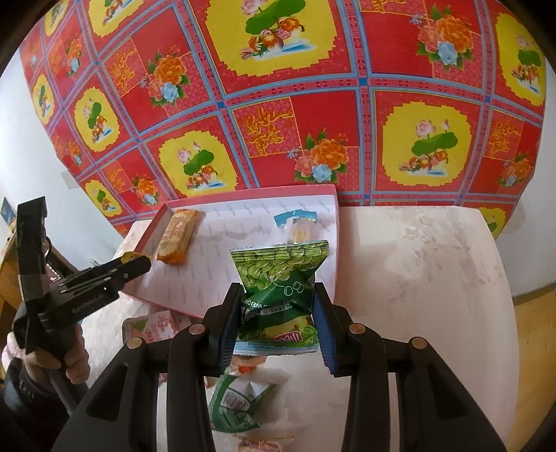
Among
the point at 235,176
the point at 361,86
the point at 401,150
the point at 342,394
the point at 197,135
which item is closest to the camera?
the point at 342,394

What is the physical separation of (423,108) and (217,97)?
0.707ft

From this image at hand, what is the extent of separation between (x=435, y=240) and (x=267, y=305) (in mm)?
210

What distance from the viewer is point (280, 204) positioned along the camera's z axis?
0.949ft

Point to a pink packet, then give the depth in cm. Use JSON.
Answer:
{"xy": [153, 323], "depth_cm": 16.7}

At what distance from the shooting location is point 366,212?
25.3 centimetres

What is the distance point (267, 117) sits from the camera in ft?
0.67

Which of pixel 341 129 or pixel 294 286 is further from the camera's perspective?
pixel 341 129

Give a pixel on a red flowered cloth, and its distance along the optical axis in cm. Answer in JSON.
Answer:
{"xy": [278, 104], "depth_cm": 19.0}

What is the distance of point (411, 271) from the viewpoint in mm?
185

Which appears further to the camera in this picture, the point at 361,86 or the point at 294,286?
the point at 361,86

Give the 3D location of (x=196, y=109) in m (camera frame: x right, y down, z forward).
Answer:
(-0.094, -0.142, 0.203)

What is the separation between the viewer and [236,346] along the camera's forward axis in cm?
10.0

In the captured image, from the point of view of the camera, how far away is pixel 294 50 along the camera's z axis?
142mm

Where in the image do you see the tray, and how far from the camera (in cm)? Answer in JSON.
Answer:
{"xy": [332, 194], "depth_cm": 25.8}

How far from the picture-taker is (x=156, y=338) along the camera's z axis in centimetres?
15.6

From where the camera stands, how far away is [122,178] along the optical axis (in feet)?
0.99

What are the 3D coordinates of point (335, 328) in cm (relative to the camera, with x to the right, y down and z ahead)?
(2.2, 3.7, 7.4)

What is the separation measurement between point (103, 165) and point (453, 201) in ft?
1.88

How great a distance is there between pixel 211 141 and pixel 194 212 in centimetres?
12.3
